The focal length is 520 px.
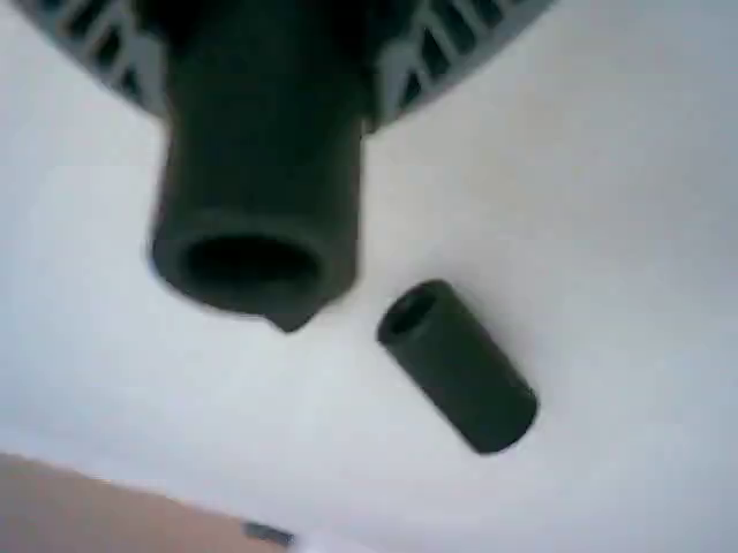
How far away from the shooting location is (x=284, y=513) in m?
0.188

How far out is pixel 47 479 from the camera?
0.188 metres

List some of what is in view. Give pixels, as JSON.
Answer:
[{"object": "black sleeve", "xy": [254, 172]}, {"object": "loose sleeve", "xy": [461, 368]}]

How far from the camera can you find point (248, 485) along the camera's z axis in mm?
194
